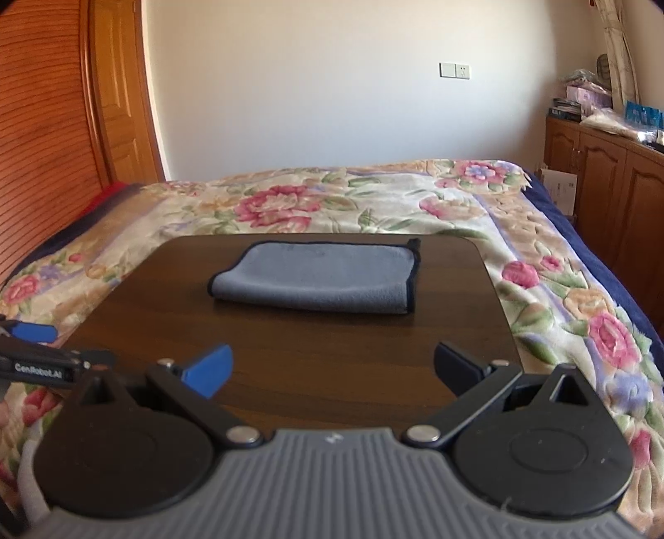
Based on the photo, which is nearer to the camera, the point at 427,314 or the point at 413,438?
the point at 413,438

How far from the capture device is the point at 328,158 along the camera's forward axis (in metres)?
1.70

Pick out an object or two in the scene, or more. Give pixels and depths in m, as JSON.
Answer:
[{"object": "white wall", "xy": [332, 104], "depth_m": 1.532}]

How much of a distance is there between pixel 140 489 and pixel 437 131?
5.891 ft

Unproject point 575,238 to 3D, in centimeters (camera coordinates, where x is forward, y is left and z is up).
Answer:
(54.8, -55.9, 8.0)

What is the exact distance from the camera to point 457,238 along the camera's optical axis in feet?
1.77

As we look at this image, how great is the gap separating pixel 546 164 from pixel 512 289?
61.27 inches

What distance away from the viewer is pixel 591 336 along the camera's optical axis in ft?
1.01

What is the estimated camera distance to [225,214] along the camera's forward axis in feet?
2.58

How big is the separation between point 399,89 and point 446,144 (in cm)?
40.4

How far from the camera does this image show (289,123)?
1.62 m

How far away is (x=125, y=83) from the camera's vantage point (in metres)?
1.30

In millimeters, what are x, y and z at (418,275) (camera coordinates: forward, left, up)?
(452, -126, -4)

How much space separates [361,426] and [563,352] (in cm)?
26.9

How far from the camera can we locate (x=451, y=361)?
110 millimetres

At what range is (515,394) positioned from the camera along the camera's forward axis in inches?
2.98

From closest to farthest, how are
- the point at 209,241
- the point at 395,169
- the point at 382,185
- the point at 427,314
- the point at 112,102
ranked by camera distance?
the point at 427,314
the point at 209,241
the point at 382,185
the point at 395,169
the point at 112,102

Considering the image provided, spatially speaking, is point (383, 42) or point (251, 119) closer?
point (383, 42)
